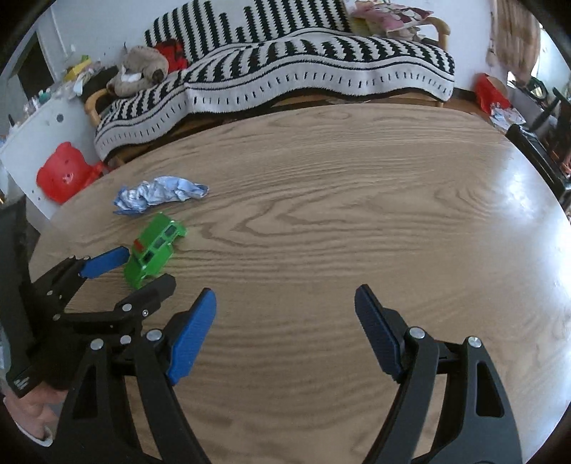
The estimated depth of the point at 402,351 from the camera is 64 mm.
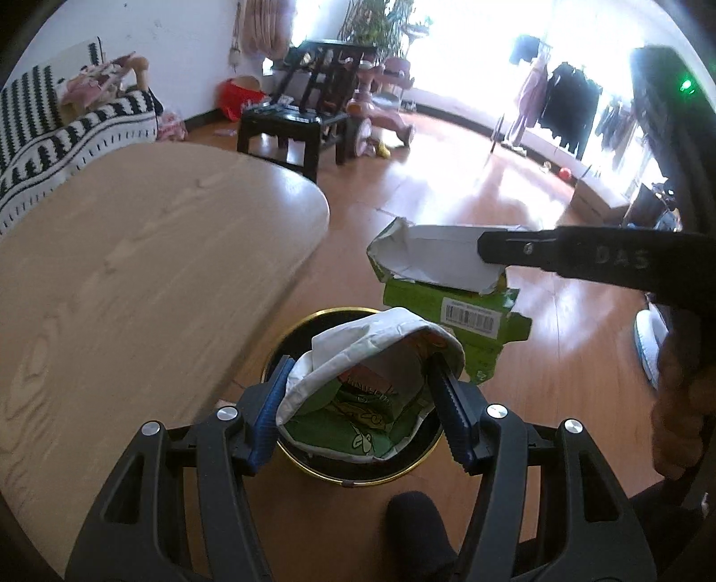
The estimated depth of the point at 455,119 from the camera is 2510 mm.
